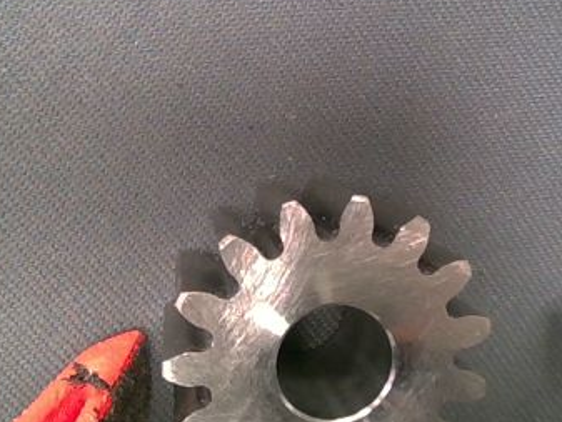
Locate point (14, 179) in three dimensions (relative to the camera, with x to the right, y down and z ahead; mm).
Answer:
(-38, -5, 93)

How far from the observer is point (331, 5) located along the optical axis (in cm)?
9.6

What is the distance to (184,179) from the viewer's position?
0.316 ft

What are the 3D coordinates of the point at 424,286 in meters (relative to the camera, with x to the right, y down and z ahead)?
(0.021, 0.011, 0.091)

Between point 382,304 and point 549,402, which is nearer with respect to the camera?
point 382,304

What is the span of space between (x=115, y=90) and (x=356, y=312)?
0.048 meters

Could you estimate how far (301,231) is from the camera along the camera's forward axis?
88mm

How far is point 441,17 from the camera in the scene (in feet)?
0.323

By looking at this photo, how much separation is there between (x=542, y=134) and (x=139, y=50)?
0.066m

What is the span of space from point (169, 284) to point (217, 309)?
12 millimetres

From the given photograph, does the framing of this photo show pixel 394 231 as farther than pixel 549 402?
No

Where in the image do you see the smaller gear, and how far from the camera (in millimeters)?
(240, 339), 89 millimeters

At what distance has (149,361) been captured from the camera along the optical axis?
98mm

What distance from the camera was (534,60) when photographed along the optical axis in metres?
0.102

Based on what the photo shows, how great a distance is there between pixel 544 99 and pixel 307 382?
2.34 inches

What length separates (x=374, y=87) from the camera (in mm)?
98

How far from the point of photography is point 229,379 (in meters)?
0.090
